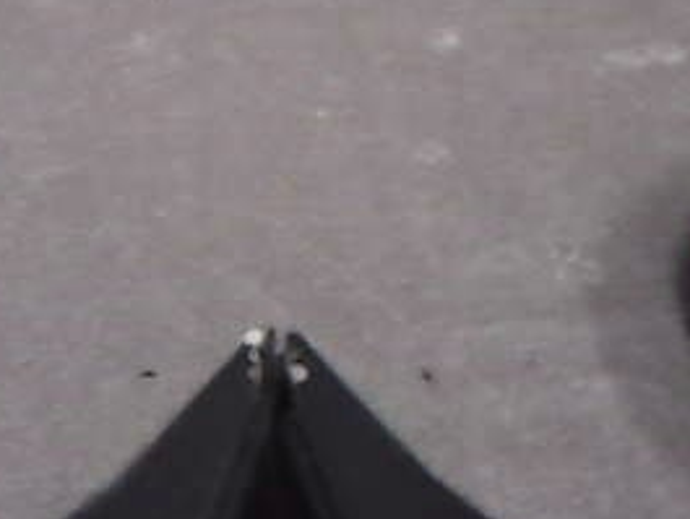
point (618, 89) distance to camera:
45.2 cm
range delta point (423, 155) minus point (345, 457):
30.6 cm
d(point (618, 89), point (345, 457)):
37.4 cm
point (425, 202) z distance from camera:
38.4 cm
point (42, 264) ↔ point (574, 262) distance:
15.9 cm
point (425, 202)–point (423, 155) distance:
2.9 cm
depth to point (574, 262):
36.4 cm
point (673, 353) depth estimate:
33.3 cm
